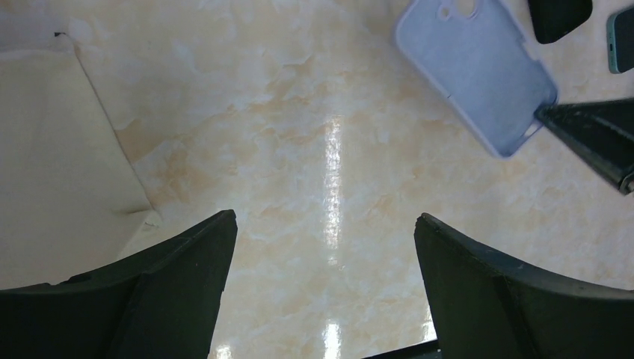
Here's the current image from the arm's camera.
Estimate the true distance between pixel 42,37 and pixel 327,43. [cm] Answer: 20.4 cm
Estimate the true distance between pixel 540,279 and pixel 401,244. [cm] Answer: 27.7 cm
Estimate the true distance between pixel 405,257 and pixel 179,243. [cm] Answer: 29.0 cm
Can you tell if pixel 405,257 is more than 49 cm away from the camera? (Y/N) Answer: N
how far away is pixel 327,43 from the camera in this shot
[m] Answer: 0.279 m
